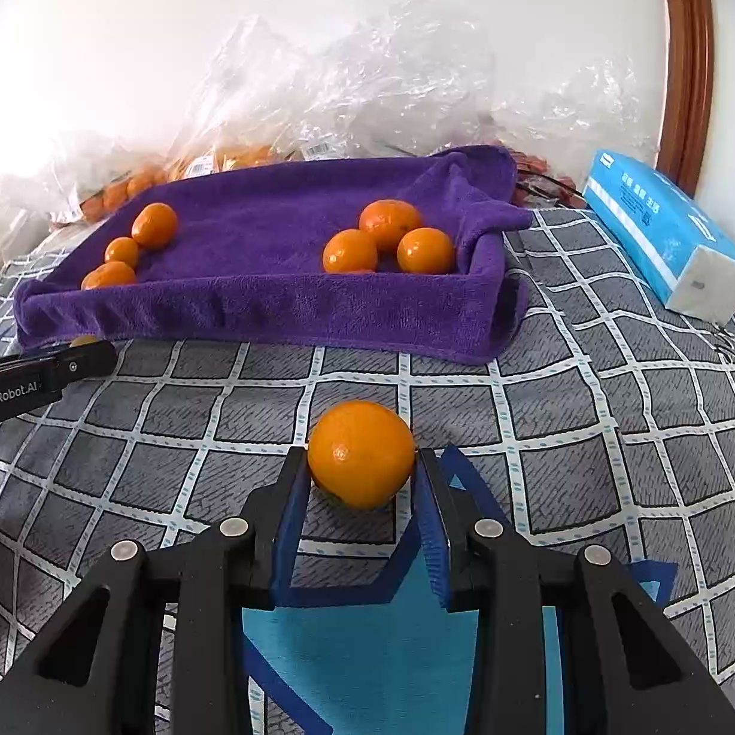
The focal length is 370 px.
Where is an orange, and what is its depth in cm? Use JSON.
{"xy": [362, 453], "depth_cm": 10.3}
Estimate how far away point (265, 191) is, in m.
0.317
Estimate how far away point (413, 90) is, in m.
0.268
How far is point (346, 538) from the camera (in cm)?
11.6
